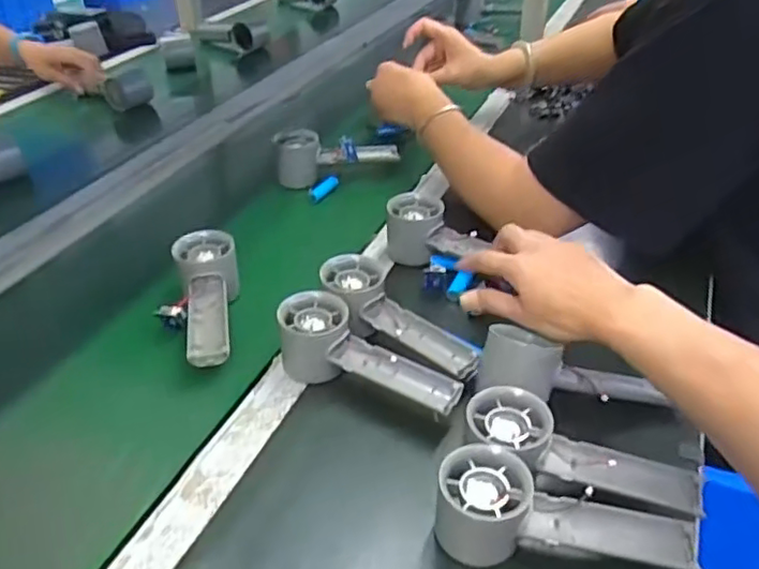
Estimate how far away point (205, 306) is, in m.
0.550
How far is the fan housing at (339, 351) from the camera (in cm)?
51.6
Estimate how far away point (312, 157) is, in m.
0.786
